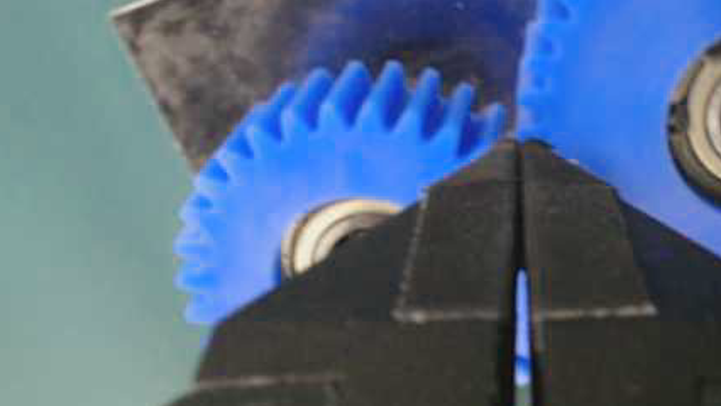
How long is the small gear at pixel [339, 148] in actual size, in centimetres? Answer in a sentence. Lengthwise, the small gear at pixel [339, 148] comes in at around 5.3cm.
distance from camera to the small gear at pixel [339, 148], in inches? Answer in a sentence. From the lens, the small gear at pixel [339, 148] is about 7.0in away.
